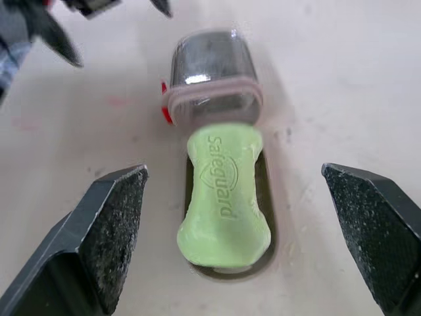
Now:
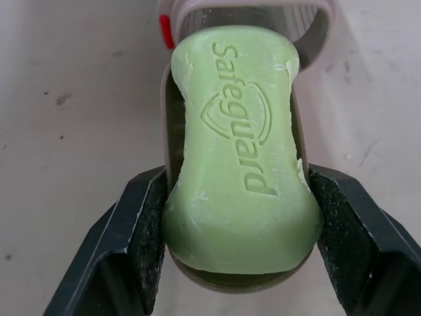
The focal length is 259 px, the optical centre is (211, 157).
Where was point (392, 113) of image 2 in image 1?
[322, 160]
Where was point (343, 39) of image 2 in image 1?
[286, 113]
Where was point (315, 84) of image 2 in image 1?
[267, 146]
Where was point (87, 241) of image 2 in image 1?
on the gripper
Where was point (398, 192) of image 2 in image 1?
[327, 215]
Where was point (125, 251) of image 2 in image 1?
on the gripper
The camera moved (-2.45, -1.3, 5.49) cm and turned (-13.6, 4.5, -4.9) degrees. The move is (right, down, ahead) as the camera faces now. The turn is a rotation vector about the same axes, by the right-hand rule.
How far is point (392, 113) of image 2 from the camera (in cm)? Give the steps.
Match in image 1: (322, 160)
Lens distortion: small
With the camera's turn undone = (322, 160) rotated by (13.6, -4.5, 4.9) degrees = (303, 107)
Parallax in x = 303 − 392 = -89 px
Pixels from centre = 303 − 211 = 92 px
Depth = (focal length × move right − pixels from centre × move ahead) / parallax = (259 × (-2.45) − 92 × 5.49) / (-89) = (-634.55 − 505.08) / (-89) = -1139.63 / (-89) = 12.8 cm
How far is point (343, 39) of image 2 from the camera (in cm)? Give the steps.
Match in image 1: (286, 113)
Lens distortion: small
With the camera's turn undone = (286, 113) rotated by (13.6, -4.5, 4.9) degrees = (275, 54)
Parallax in x = 275 − 343 = -68 px
Pixels from centre = 275 − 211 = 64 px
Depth = (focal length × move right − pixels from centre × move ahead) / parallax = (259 × (-2.45) − 64 × 5.49) / (-68) = (-634.55 − 351.36) / (-68) = -985.91 / (-68) = 14.5 cm
